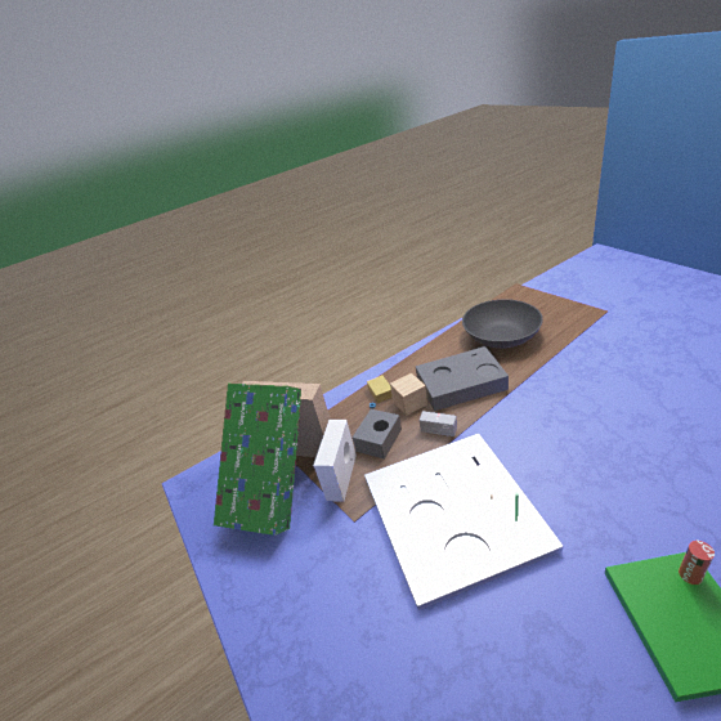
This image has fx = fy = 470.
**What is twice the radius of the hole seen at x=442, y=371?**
Approx. 0.029 metres

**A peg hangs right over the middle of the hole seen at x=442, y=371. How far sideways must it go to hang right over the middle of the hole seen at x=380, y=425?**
Approx. 0.154 metres

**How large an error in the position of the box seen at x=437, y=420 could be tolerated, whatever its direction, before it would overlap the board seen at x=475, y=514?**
Approx. 0.018 metres

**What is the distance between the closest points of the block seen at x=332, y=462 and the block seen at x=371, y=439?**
Approx. 0.007 metres

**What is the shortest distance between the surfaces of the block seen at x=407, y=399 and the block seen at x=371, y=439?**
Approx. 0.030 metres

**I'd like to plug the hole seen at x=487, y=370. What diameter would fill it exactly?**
Approx. 0.036 metres

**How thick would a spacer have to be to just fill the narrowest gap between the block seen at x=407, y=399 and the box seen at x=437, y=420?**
Approx. 0.031 metres

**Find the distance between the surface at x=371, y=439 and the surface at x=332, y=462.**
Approx. 0.097 metres

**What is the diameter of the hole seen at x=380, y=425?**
Approx. 0.025 metres

